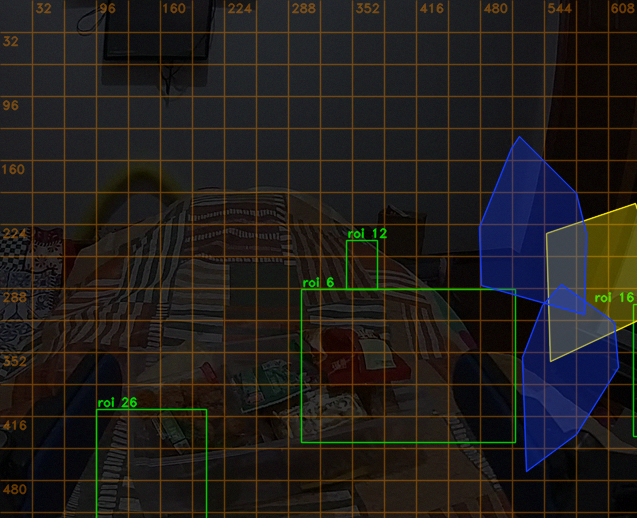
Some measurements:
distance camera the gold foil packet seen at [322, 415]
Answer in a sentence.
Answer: It's 0.319 m away.
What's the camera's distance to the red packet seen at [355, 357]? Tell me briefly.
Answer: Around 0.347 m.
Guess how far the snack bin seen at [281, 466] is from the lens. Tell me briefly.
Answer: 0.288 m or so.
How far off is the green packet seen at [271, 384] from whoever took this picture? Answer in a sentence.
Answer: I'd say 0.327 m.
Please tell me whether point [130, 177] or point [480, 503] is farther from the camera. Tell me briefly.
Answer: Point [130, 177], I'd say.
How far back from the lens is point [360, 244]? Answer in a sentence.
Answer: Point [360, 244] sits about 0.865 m away.
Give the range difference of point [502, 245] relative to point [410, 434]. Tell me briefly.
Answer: Just about 2.075 m.
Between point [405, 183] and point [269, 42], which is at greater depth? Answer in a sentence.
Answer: My answer is point [405, 183].
